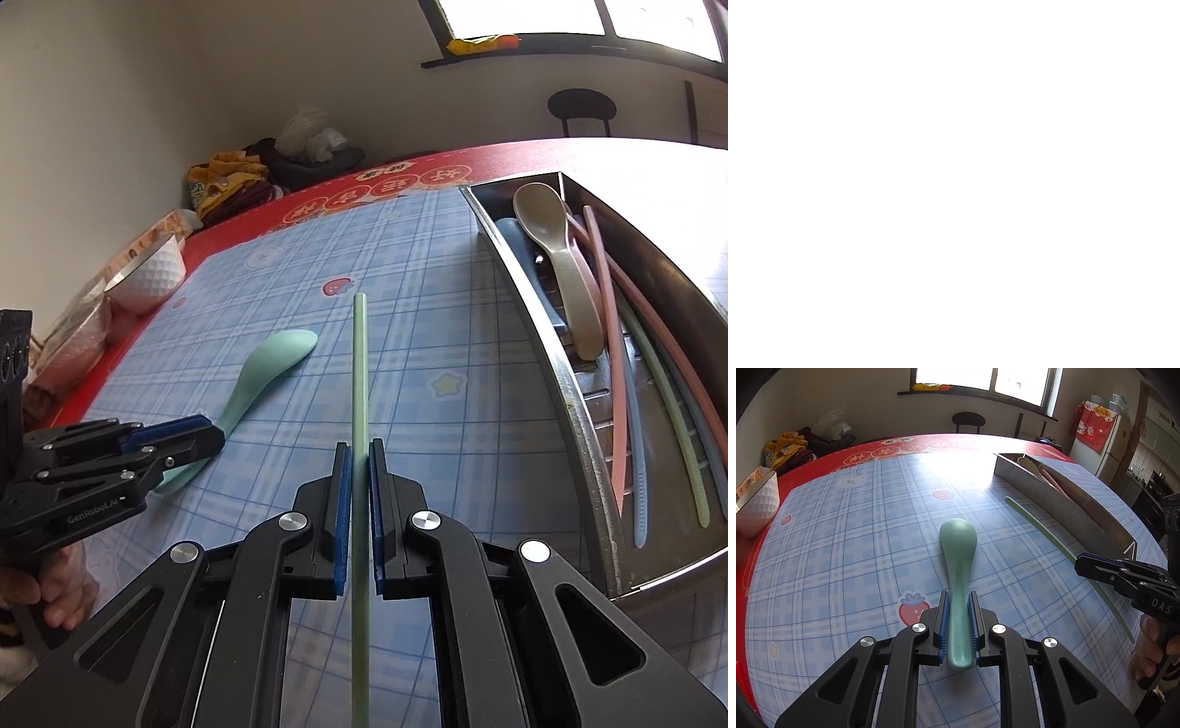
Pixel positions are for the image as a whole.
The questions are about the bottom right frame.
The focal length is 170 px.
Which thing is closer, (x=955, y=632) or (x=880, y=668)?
(x=880, y=668)

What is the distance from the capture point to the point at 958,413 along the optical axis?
93.0 cm

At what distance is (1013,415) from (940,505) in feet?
5.009

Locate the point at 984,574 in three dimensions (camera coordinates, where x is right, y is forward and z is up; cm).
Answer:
(2.4, 15.1, -2.0)

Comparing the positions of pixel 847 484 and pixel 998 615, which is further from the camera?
pixel 847 484

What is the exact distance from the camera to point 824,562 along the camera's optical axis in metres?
0.139

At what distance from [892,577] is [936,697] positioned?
4.10 inches

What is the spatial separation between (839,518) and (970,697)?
0.768 feet

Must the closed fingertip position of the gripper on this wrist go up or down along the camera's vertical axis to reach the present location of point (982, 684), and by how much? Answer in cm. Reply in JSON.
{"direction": "down", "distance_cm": 5.7}

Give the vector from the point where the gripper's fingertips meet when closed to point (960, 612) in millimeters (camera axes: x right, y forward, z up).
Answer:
(3, -13, -9)

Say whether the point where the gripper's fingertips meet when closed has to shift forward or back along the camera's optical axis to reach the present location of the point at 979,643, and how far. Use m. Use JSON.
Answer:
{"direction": "back", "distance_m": 0.054}

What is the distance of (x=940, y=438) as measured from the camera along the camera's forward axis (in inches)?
17.06

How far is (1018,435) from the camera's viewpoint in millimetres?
1263

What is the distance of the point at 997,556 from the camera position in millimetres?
165

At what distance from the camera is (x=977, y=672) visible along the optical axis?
0.098m

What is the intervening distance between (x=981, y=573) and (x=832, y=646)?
14.5 centimetres

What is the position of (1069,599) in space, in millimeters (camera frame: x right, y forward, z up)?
(114, 140, -47)

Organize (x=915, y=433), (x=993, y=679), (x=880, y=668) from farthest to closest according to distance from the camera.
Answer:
(x=915, y=433)
(x=993, y=679)
(x=880, y=668)

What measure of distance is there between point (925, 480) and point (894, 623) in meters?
0.216

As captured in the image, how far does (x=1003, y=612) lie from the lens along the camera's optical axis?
0.424 ft

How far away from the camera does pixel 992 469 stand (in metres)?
0.304

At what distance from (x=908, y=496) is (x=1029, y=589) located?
0.607 ft

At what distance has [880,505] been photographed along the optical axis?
201mm

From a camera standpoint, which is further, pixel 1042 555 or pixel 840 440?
pixel 840 440

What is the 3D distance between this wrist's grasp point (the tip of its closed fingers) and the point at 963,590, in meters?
0.007

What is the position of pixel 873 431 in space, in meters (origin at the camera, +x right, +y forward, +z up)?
(-0.560, 0.845, 0.824)

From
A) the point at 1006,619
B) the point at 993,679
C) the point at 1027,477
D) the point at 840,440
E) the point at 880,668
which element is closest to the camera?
the point at 880,668
